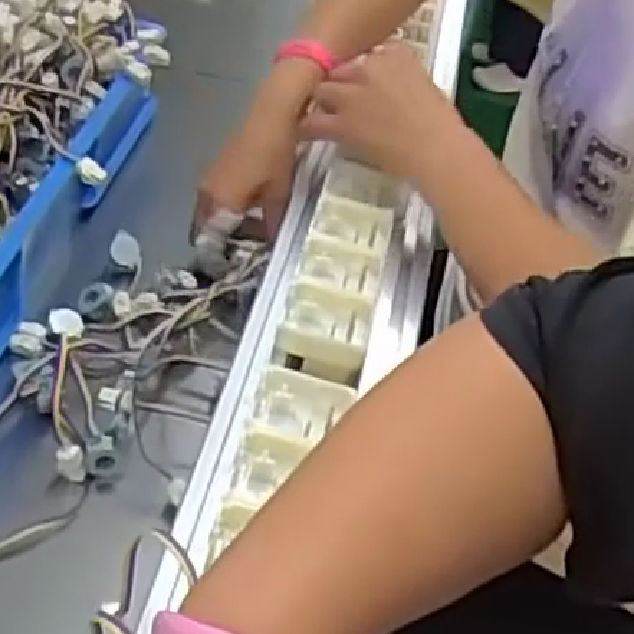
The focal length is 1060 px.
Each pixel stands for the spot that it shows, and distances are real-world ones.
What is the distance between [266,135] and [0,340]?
275mm

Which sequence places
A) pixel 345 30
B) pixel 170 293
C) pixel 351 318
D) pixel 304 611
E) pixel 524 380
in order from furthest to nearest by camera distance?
pixel 345 30 > pixel 170 293 > pixel 351 318 > pixel 524 380 > pixel 304 611

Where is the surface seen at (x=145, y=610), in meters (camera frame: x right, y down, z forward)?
(-0.078, 0.133, 0.485)

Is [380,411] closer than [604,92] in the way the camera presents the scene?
Yes

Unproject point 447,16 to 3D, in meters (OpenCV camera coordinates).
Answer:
(0.129, -0.296, 1.034)

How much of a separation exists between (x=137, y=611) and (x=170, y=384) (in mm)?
317

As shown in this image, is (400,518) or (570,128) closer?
(400,518)

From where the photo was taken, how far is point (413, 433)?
0.349 m

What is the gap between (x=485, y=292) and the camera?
0.732 m

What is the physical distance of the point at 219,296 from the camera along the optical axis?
2.810ft

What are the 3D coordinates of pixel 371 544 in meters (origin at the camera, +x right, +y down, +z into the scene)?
(0.016, 0.068, 0.324)

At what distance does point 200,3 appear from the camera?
1.398 metres

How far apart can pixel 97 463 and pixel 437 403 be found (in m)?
0.391

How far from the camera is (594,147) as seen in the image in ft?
2.271

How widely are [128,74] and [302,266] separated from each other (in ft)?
1.241

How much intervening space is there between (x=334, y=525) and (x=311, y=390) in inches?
9.83

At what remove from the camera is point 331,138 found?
2.506 feet

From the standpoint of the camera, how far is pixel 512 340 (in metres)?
0.371

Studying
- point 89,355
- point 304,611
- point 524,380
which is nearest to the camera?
point 304,611

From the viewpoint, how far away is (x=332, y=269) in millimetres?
683

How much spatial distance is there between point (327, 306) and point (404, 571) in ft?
1.109

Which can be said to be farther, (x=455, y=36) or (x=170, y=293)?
(x=455, y=36)

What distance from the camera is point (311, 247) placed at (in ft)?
2.256
